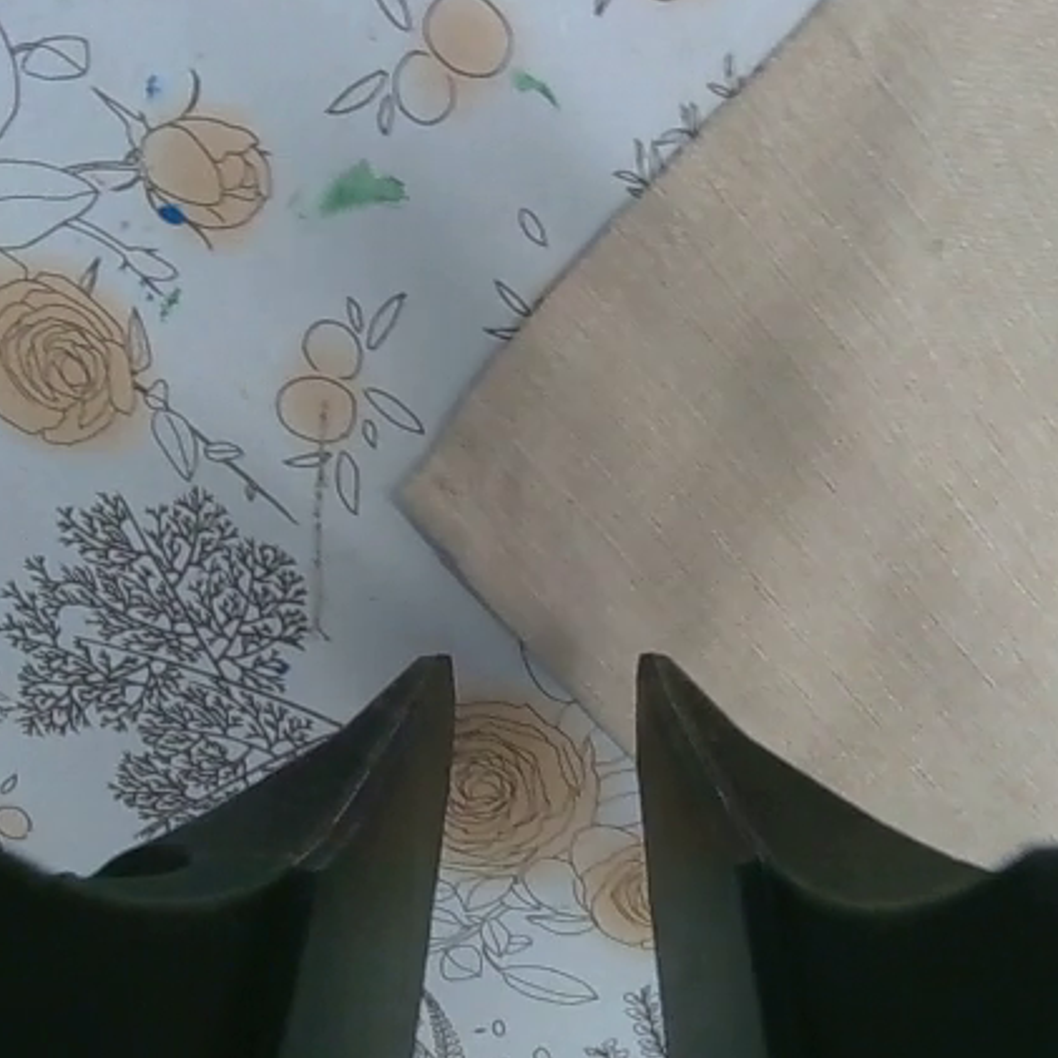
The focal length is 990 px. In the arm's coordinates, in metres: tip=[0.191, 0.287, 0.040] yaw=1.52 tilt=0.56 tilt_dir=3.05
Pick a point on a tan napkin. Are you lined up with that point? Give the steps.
Tan napkin: pixel (933, 420)
Where the gripper would land: (539, 613)
Offset right in the picture: about 0.066 m
Offset up in the picture: about 0.034 m
Picture right, in the arm's axes = (cos(yaw), sin(yaw)) = (cos(1.52), sin(1.52)) = (0.051, 0.999)
Picture up, in the arm's axes = (-sin(yaw), cos(yaw)) = (-0.999, 0.051)
Move = offset right * picture right + offset up * picture up = 0.066 * (0.051, 0.999) + 0.034 * (-0.999, 0.051) = (-0.031, 0.068) m
Target = tip + move = (0.191, 0.287) + (-0.031, 0.068) = (0.160, 0.355) m
Distance to move = sqrt((-0.031)^2 + 0.068^2) = 0.075 m
Lined up (within 0.02 m)? 0.075 >= 0.02, so no
